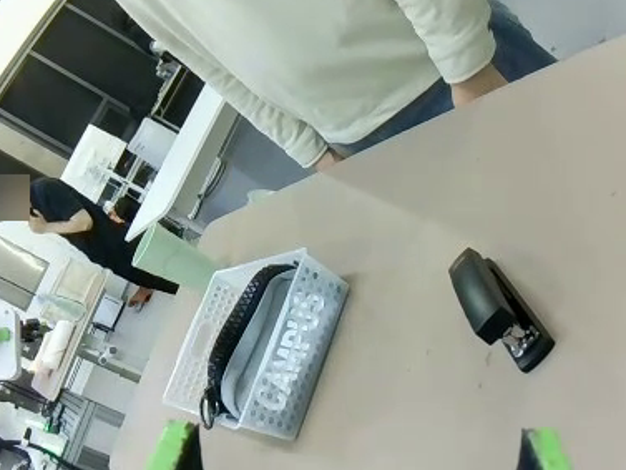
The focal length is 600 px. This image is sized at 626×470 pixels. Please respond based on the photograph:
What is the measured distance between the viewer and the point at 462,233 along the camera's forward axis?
1.857 ft

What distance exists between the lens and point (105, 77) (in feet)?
20.425

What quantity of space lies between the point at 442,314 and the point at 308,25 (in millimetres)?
390

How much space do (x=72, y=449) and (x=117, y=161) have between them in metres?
3.396

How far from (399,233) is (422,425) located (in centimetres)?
24.6

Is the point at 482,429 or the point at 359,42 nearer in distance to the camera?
the point at 482,429

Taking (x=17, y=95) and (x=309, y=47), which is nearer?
(x=309, y=47)

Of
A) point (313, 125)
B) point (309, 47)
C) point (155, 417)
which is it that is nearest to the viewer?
point (309, 47)

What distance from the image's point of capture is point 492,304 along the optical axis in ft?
1.356

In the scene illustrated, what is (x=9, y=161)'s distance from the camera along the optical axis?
628.6 centimetres

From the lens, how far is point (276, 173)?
3.721m

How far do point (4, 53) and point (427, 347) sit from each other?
634.0 centimetres

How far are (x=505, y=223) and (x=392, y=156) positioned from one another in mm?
273

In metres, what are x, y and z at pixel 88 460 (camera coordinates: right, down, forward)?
(-1.026, 1.022, 2.481)

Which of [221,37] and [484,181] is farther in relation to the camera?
[221,37]

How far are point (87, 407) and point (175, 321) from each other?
154.6cm

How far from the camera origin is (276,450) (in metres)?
0.658

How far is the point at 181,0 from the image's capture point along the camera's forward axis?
0.732 meters

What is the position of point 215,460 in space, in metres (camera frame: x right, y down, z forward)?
(-0.136, 0.310, 0.781)

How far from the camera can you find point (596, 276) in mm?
403

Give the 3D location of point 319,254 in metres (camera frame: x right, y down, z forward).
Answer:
(0.009, 0.027, 0.815)

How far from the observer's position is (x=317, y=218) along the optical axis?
0.880 m

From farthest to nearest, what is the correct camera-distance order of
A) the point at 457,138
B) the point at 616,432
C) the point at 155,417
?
the point at 155,417 → the point at 457,138 → the point at 616,432
